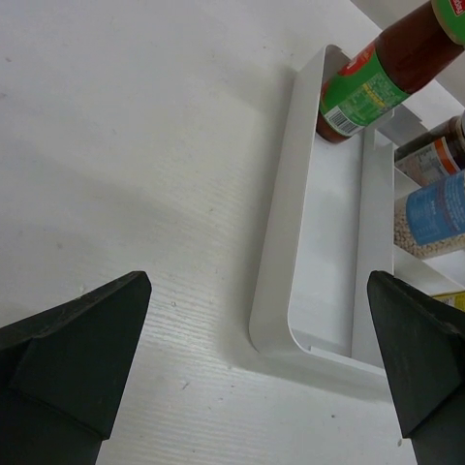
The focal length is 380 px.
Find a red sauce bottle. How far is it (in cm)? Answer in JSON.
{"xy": [423, 43], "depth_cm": 25.8}
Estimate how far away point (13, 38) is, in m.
0.21
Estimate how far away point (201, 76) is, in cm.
28.7
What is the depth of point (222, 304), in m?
0.24
